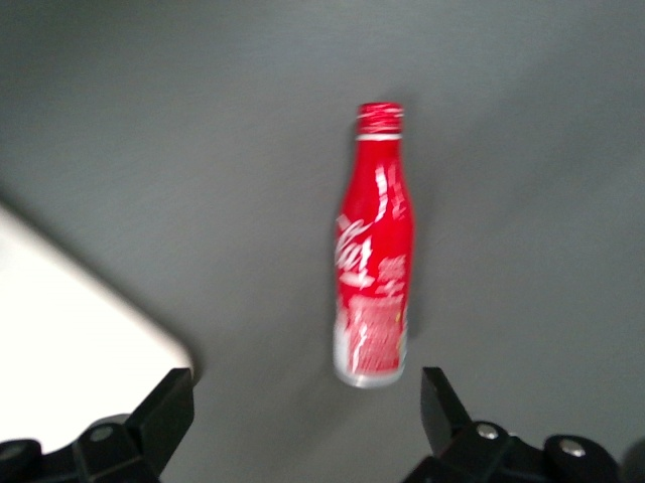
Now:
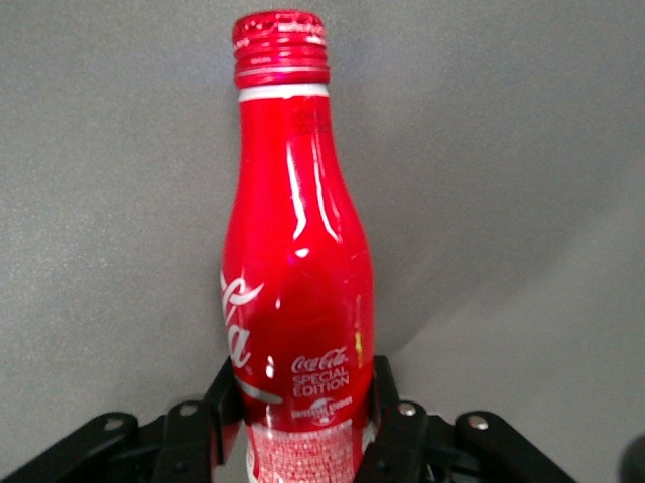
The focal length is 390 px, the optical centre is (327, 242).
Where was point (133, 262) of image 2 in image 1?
[275, 219]
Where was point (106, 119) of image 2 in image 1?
[273, 147]
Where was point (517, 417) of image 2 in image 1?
[483, 339]
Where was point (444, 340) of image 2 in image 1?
[438, 282]
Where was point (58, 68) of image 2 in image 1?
[256, 124]
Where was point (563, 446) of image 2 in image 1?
[515, 365]
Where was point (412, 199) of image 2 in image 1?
[423, 198]
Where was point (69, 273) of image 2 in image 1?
[243, 222]
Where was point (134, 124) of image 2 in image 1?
[286, 151]
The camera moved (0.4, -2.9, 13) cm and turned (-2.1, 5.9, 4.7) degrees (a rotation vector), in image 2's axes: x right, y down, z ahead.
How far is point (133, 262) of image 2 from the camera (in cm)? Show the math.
Match in image 1: (275, 219)
Lens distortion: small
With the camera's turn undone = (275, 219) rotated by (2.1, -5.9, -4.7) degrees = (231, 210)
Shift in x = 231 - 133 = 98 px
Pixels from centre = 231 - 327 = -96 px
Depth = (focal length * move right - pixels from centre * move ahead) / shift = (390 * 0.4 - (-96) * 13) / 98 = (156 - (-1248)) / 98 = 1404 / 98 = 14.3 cm
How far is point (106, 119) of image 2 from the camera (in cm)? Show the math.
Match in image 1: (273, 147)
Lens distortion: small
With the camera's turn undone = (273, 147) rotated by (2.1, -5.9, -4.7) degrees = (222, 136)
Shift in x = 222 - 106 = 116 px
Pixels from centre = 222 - 327 = -105 px
Depth = (focal length * move right - pixels from centre * move ahead) / shift = (390 * 0.4 - (-105) * 13) / 116 = (156 - (-1365)) / 116 = 1521 / 116 = 13.1 cm
